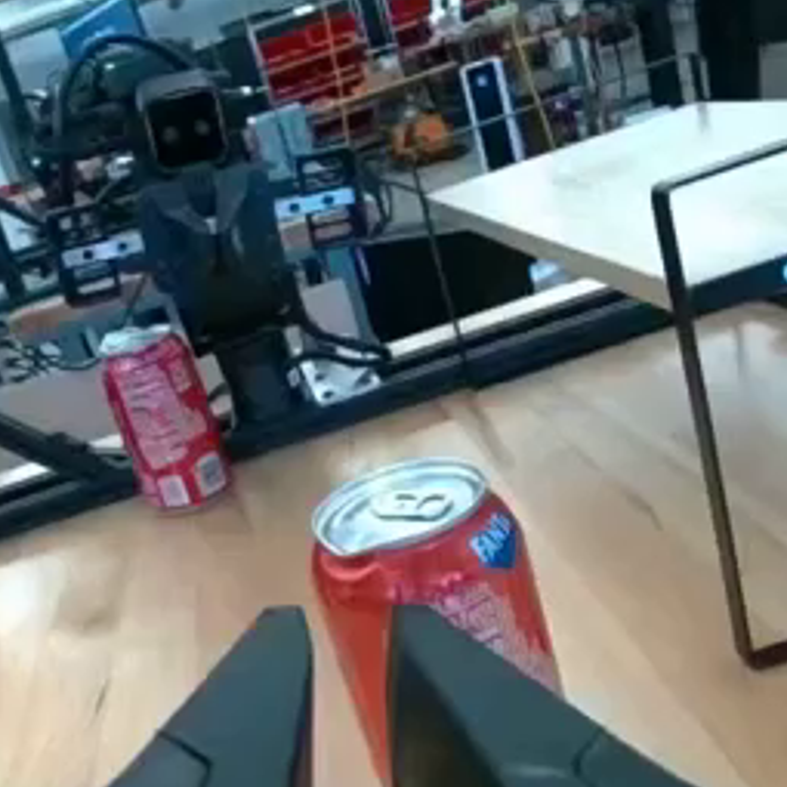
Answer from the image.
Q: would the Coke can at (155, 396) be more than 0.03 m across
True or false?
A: true
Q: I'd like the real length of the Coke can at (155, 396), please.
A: roughly 0.124 m
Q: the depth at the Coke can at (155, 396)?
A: roughly 0.660 m
